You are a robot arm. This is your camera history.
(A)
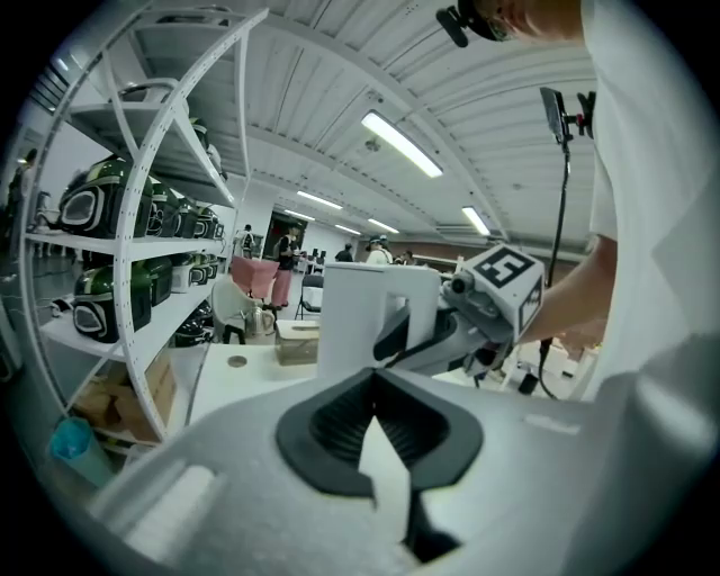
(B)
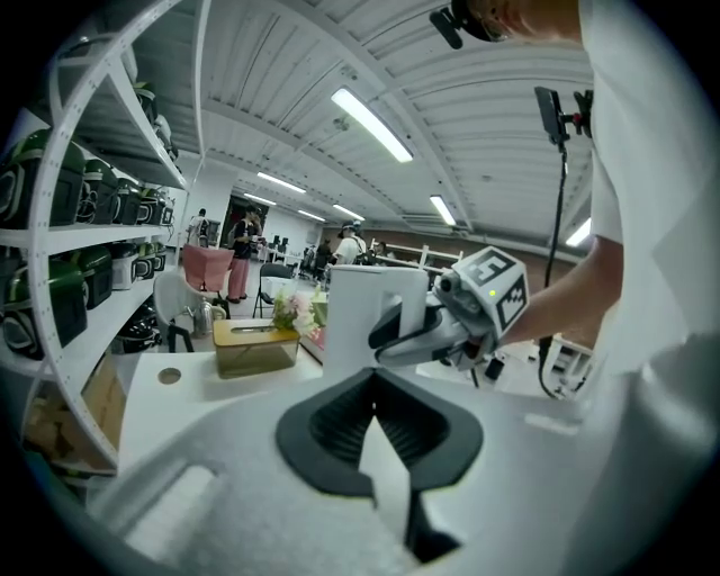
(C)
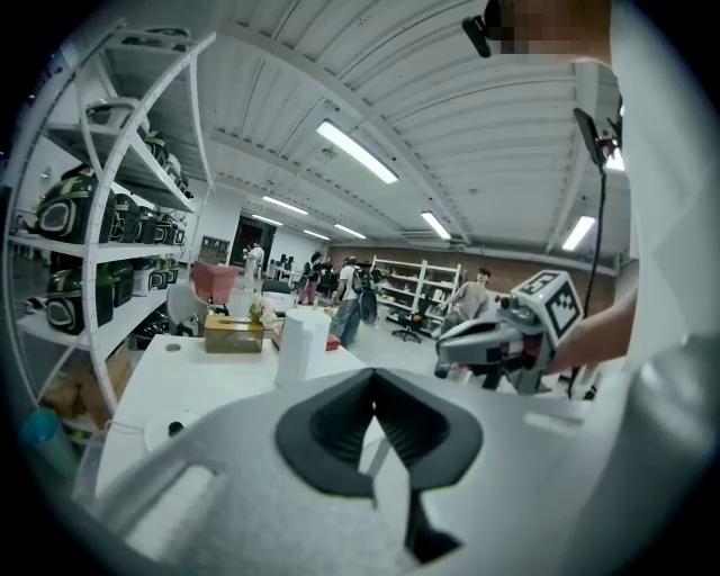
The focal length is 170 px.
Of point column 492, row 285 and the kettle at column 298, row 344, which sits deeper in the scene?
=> point column 492, row 285
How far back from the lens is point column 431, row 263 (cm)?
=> 464
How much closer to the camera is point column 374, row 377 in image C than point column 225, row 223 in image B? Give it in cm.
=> 418
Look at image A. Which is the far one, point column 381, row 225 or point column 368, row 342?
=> point column 381, row 225
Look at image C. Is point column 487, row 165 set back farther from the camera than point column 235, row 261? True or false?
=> False.
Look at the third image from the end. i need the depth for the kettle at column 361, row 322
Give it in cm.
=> 19
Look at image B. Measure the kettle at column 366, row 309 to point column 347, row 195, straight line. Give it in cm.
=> 491
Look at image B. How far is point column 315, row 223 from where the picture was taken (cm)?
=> 493
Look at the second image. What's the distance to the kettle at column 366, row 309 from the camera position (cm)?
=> 22
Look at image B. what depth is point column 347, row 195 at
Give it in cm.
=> 438
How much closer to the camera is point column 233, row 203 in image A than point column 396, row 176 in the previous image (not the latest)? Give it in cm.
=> 163
